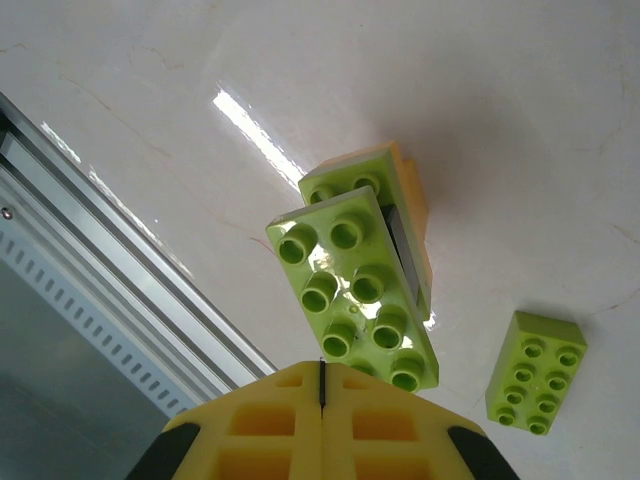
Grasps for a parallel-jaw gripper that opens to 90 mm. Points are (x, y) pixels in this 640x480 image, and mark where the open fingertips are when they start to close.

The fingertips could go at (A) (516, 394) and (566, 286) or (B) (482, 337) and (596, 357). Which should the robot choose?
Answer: B

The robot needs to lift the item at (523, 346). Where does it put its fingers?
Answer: [[478, 356], [584, 381]]

